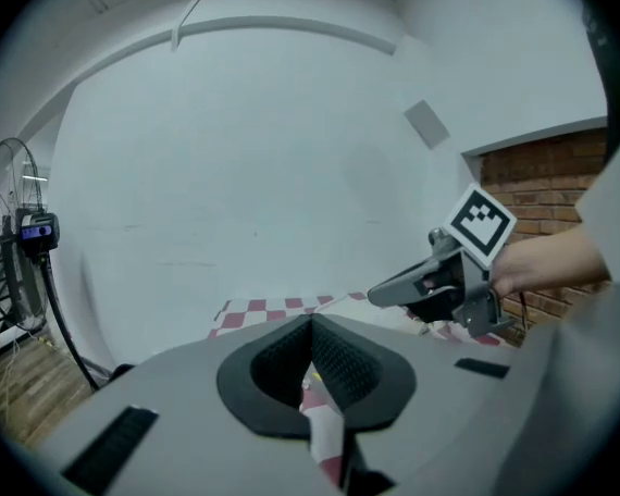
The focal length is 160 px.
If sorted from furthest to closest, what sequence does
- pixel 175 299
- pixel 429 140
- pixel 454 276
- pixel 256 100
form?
pixel 429 140 → pixel 175 299 → pixel 256 100 → pixel 454 276

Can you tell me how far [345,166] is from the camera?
59.5 centimetres

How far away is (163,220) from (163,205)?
0.057 m

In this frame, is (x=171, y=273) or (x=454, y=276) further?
(x=171, y=273)

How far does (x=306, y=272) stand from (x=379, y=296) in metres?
0.446

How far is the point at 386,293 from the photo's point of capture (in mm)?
195

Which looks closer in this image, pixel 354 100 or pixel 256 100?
pixel 256 100

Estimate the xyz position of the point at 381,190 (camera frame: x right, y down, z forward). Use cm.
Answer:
(30.4, -24.2, 64.1)

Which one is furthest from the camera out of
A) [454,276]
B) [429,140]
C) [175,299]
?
[429,140]

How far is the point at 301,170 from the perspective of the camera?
1.857 ft

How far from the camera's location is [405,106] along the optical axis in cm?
59.4

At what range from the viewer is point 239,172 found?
0.524 meters

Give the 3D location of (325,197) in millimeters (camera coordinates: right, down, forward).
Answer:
(60, -192, 601)

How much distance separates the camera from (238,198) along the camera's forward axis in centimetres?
54.0

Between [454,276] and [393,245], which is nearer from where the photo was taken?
[454,276]

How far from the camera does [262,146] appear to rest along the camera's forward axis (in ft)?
1.714

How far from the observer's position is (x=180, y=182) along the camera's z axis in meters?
0.481

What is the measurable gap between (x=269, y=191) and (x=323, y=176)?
212 millimetres

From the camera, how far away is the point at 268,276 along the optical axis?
60.7 centimetres

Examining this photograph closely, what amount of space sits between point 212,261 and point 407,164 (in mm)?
933

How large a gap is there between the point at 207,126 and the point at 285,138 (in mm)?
305

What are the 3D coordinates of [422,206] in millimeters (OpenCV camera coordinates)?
(555, -203, 698)

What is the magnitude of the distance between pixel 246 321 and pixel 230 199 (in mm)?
413
